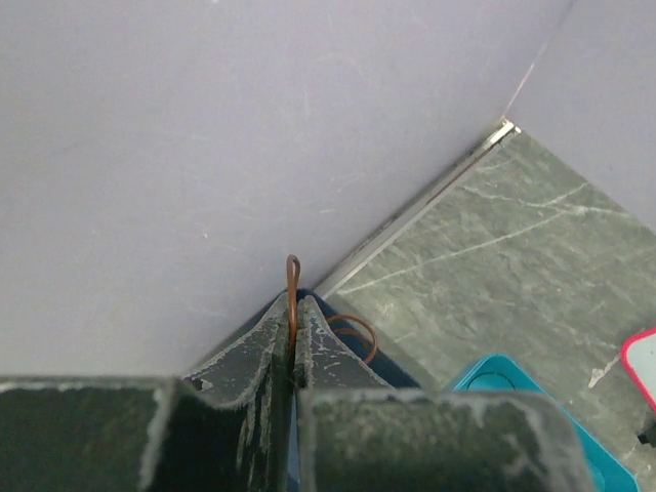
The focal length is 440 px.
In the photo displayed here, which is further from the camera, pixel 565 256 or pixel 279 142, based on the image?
pixel 565 256

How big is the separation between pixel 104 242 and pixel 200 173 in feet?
0.197

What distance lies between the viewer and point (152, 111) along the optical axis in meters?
0.182

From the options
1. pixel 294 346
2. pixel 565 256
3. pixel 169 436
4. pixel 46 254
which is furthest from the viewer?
pixel 565 256

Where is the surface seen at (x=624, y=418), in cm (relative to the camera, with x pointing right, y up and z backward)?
(32.9, -19.2, -49.3)

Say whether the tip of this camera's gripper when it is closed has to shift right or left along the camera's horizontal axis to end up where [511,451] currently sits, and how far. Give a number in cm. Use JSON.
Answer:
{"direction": "right", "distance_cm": 2.3}

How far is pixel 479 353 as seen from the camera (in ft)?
1.708

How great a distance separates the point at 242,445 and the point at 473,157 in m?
0.634

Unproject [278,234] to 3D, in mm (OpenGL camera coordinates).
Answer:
(-41, 10, -364)

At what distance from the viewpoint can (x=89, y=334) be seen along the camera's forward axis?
0.885 feet

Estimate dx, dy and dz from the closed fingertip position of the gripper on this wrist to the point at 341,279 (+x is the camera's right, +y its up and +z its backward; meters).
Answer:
(0.027, -0.024, -0.411)

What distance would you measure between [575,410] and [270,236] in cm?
40.1

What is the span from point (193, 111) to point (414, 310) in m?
0.404

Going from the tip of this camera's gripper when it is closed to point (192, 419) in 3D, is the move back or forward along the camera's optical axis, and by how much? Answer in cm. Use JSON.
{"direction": "back", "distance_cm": 11.3}

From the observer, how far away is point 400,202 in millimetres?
576

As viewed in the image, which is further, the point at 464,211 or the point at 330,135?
the point at 464,211

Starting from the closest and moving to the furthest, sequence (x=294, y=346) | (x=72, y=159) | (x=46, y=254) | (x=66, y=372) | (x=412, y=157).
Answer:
(x=294, y=346) → (x=72, y=159) → (x=46, y=254) → (x=66, y=372) → (x=412, y=157)

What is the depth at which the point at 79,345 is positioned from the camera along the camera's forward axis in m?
0.271

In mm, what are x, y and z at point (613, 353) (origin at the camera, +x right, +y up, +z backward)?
(334, -125, -521)

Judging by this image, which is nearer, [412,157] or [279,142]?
[279,142]

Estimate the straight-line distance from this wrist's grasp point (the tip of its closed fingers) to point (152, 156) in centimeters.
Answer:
10.6

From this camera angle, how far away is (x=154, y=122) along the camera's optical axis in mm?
187

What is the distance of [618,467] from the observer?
0.431 m

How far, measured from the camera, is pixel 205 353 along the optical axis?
45.7cm

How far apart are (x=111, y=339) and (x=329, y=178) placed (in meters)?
0.200

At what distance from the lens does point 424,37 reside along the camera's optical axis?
0.993 feet

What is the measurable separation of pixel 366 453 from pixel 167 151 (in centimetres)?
19.9
